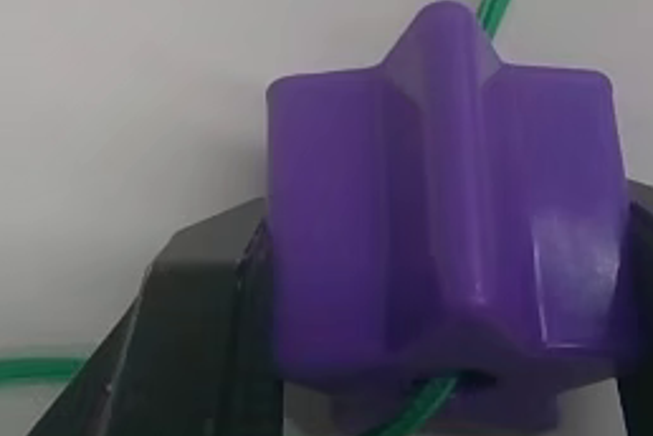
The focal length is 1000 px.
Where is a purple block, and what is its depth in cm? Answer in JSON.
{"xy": [446, 216], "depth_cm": 7.6}
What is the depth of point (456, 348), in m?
0.077
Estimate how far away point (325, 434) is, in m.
0.096
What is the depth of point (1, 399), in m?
0.101
